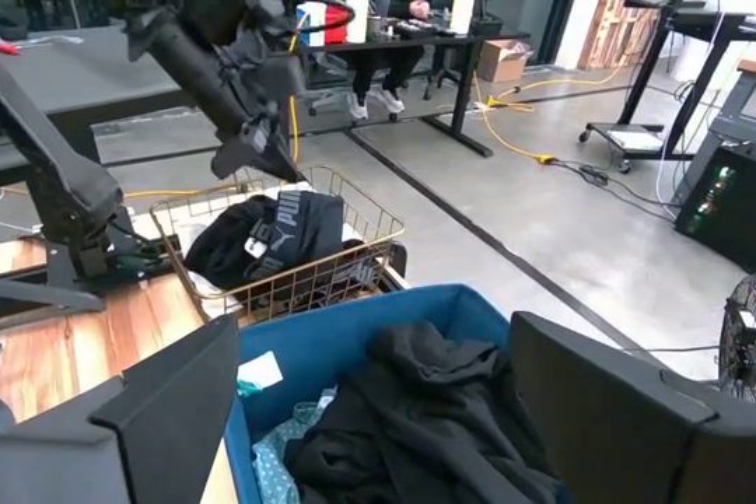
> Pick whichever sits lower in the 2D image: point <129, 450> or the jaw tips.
point <129, 450>
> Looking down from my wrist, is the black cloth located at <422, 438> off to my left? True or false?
false
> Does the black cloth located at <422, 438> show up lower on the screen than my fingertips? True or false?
true
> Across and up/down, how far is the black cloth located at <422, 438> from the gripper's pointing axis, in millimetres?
right: 54 mm / down: 205 mm
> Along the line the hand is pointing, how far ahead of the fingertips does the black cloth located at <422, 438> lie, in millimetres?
184 mm
